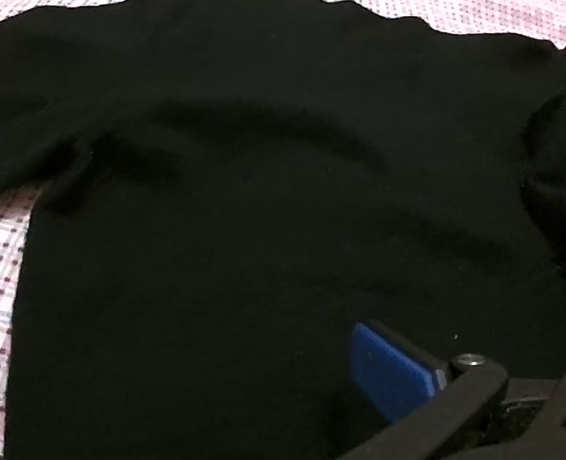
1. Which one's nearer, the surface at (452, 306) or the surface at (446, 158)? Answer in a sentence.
Checking the surface at (452, 306) against the surface at (446, 158), the one with less depth is the surface at (452, 306).
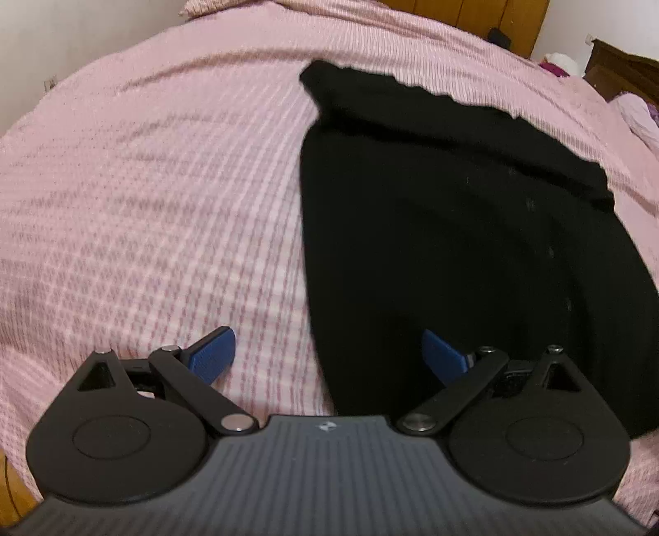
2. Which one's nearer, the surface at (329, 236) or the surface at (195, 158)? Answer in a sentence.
Checking the surface at (329, 236) against the surface at (195, 158), the one with less depth is the surface at (329, 236).
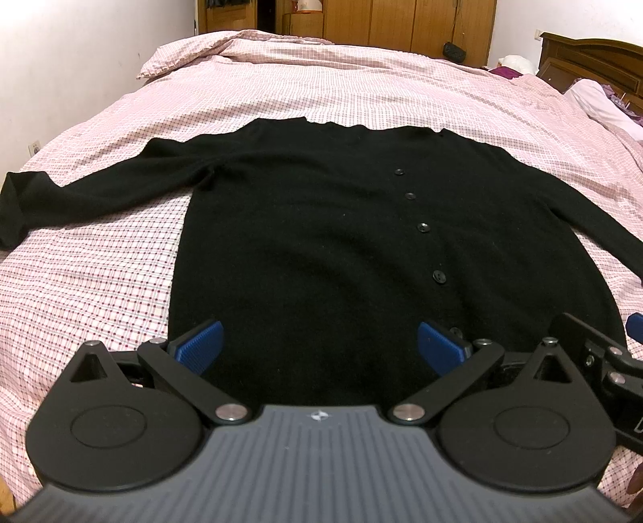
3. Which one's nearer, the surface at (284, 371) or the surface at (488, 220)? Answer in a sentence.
Checking the surface at (284, 371) against the surface at (488, 220), the one with less depth is the surface at (284, 371).
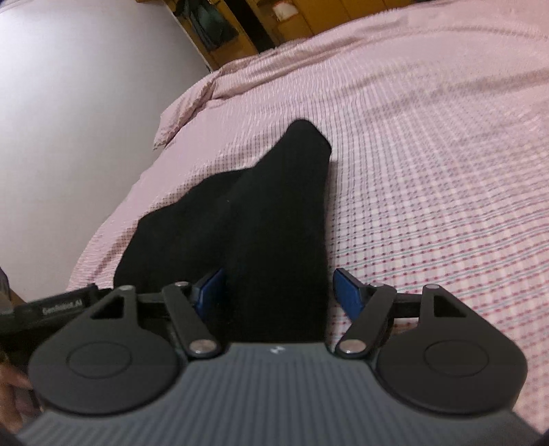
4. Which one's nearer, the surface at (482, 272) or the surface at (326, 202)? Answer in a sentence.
Checking the surface at (482, 272) against the surface at (326, 202), the one with less depth is the surface at (482, 272).
